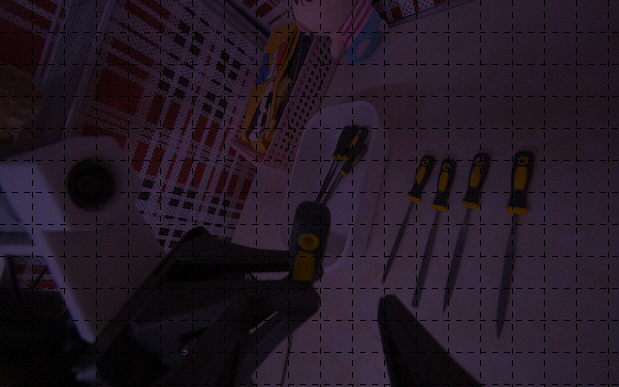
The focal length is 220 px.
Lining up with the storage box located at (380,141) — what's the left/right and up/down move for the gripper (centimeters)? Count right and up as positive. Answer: (+9.8, +0.7)
